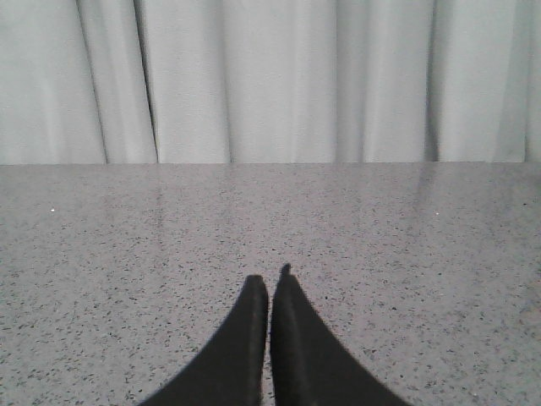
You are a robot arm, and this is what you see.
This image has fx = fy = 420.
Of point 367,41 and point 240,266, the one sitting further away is point 367,41.
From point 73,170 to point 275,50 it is 324 millimetres.
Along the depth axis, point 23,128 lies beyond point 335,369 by 516 millimetres.
